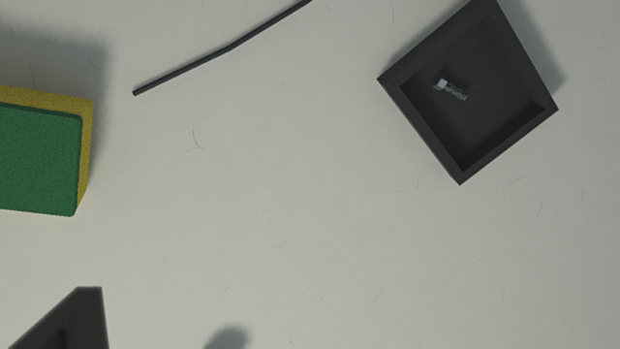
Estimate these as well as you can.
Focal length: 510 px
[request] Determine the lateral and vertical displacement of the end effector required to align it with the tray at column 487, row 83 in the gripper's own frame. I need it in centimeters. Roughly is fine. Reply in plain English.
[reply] For a straight-on approach to the tray, shift the end effector 12 cm to the right and 3 cm up.
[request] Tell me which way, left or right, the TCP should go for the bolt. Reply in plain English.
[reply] In the photo, the bolt is found to the right of the gripper.
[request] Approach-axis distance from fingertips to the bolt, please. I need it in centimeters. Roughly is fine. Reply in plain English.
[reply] Along where the gripper points, the separation between its tips and the bolt is 28 cm.
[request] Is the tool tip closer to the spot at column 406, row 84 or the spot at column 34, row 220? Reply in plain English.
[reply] Comparing distances from the fingertips to the spot at column 406, row 84 and to the spot at column 34, row 220, the shorter one belongs to the spot at column 406, row 84.
